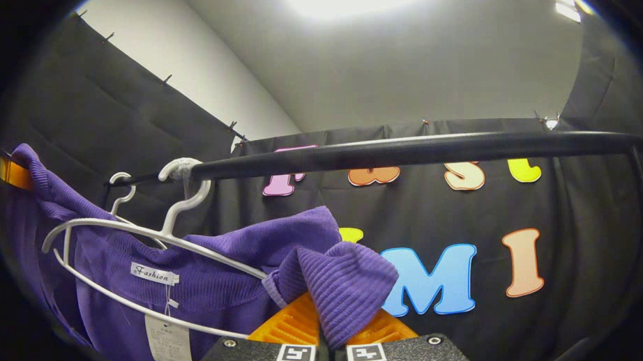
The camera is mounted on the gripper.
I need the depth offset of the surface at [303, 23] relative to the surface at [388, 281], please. Behind the surface at [388, 281], at a greater camera distance, sits the surface at [303, 23], by 1.37 m.
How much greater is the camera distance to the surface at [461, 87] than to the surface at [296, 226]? The extra depth of the surface at [461, 87] over the surface at [296, 226] is 1.73 m.
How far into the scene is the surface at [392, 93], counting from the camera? The distance from the camera to the surface at [392, 93] comes out to 2.25 m.
